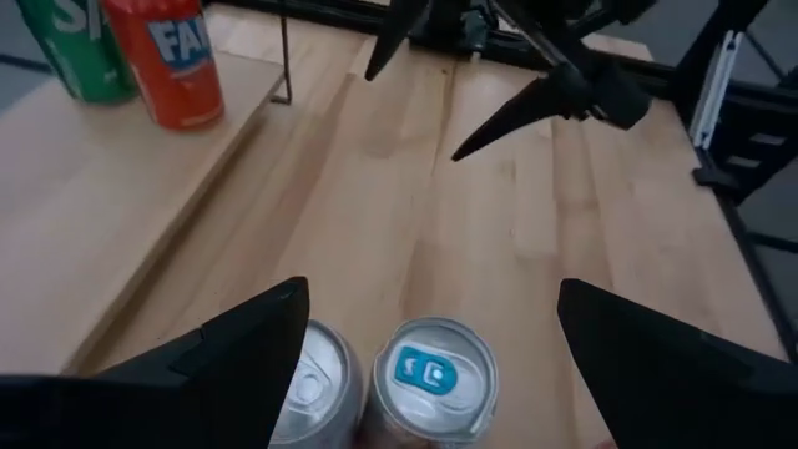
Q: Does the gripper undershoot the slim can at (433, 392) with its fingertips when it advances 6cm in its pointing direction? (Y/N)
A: N
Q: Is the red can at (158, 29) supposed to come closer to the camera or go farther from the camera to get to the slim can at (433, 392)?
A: closer
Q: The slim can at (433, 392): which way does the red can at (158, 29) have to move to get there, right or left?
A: right
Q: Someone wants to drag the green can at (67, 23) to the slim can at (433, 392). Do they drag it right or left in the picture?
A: right
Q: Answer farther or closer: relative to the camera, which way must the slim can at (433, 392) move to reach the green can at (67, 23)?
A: farther
